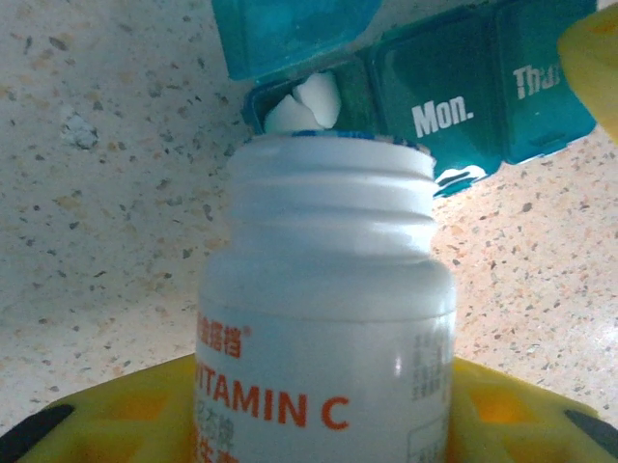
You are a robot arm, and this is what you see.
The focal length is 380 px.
the uncapped white bottle at x=328, y=319 observed depth ... 4.6 cm
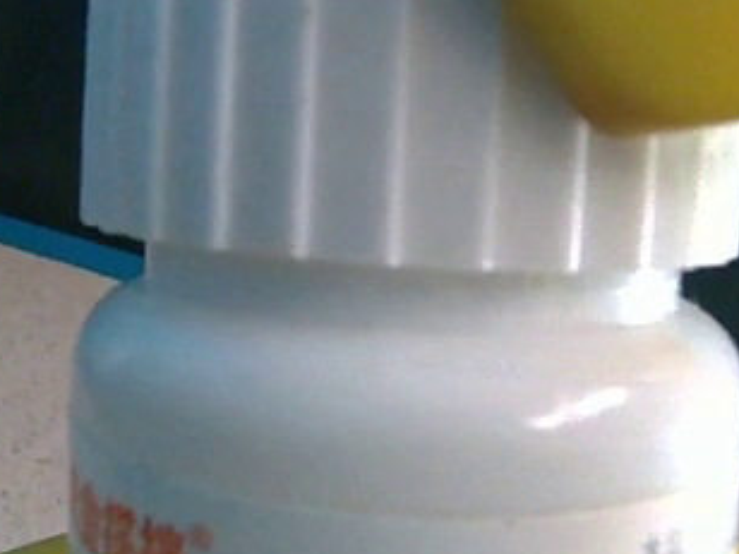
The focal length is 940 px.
the smooth white plastic bottle at x=392, y=466 observed depth ... 4.5 cm
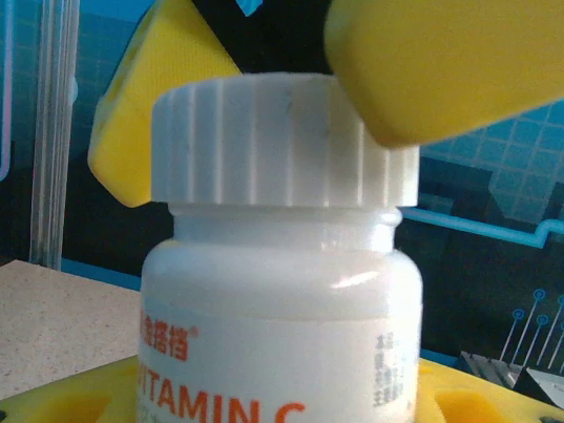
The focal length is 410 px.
the white bottle at x=277, y=338 observed depth ... 4.5 cm
